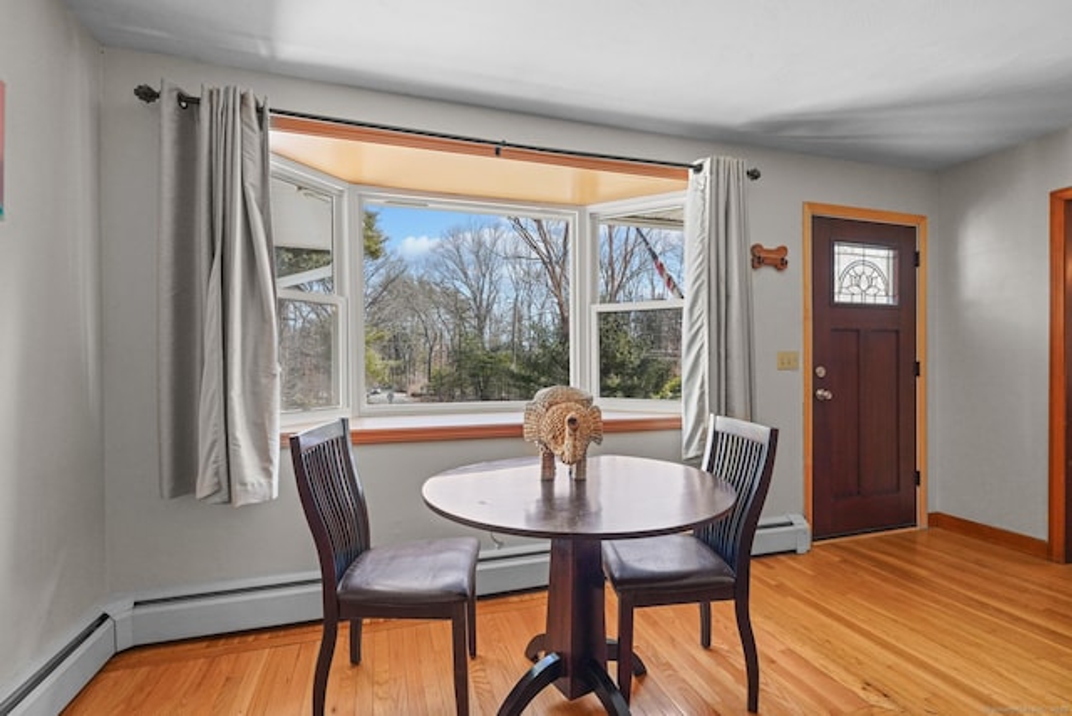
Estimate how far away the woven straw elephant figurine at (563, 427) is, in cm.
181.2
